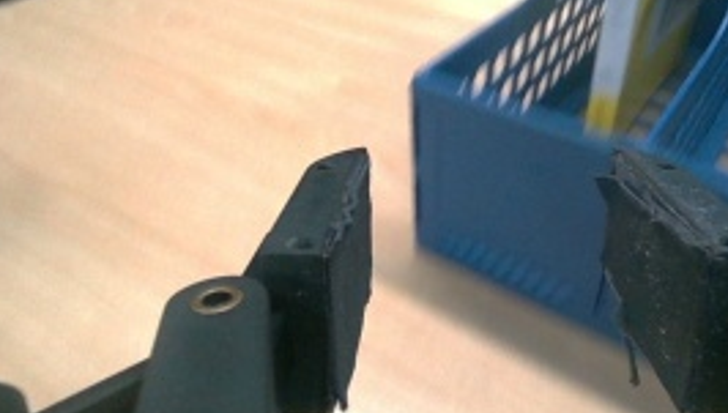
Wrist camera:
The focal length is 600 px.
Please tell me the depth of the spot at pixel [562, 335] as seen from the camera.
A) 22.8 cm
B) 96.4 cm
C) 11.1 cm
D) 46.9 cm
A)
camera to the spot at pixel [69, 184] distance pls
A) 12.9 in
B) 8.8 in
A)
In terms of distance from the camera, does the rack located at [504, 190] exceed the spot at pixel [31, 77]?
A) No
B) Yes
A)
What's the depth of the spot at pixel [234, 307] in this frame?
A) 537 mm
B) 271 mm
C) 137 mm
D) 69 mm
D)
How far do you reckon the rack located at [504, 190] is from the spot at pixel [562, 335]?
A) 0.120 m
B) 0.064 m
B)
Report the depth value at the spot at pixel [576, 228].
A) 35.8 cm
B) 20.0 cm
B)
